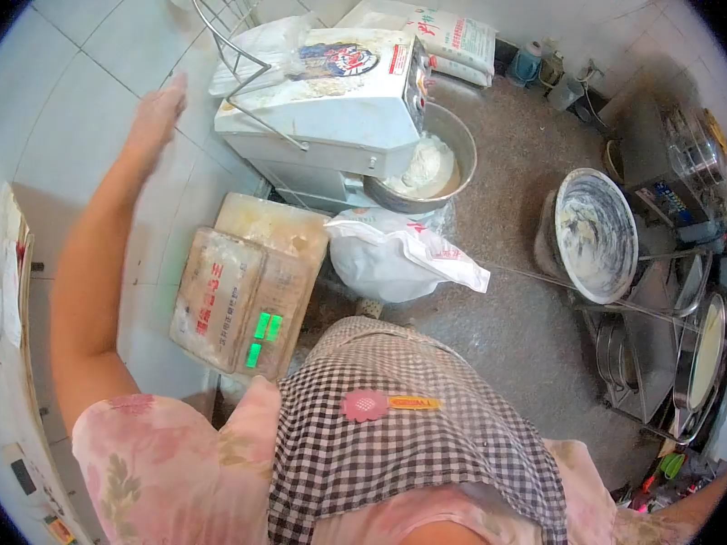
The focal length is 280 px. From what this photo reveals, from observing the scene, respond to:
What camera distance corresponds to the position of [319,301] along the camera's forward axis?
125.8 cm

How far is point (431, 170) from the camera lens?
92.3 cm

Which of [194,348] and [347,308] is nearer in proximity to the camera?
[194,348]

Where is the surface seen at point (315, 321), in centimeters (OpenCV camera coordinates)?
(-22.5, 23.0, 129.2)

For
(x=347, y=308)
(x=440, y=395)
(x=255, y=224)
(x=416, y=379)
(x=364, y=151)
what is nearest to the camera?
(x=440, y=395)

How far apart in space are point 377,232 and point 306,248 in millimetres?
193

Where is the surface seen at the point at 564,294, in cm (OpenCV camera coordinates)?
(108.3, 11.7, 122.1)

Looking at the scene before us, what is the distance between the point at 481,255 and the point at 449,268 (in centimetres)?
69.9

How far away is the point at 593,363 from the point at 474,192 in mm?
1196

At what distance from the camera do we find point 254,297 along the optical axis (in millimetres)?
618

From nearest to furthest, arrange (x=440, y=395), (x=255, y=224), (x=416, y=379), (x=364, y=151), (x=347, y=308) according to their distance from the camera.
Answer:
(x=440, y=395) < (x=416, y=379) < (x=364, y=151) < (x=255, y=224) < (x=347, y=308)

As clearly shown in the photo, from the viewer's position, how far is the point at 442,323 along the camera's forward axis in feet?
4.14

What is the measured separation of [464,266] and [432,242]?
119 mm

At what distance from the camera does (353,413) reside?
192 millimetres

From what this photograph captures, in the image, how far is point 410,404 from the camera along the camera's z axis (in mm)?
202

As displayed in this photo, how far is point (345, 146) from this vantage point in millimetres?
568

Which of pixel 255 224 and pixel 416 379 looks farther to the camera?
pixel 255 224

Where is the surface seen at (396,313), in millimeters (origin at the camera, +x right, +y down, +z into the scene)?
(150, 188, 1256)

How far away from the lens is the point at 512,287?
49.85 inches

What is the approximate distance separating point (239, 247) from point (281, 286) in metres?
0.14

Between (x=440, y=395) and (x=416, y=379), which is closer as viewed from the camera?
(x=440, y=395)

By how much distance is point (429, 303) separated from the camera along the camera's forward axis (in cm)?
127.6

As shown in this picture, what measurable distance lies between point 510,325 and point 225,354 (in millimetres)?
1261
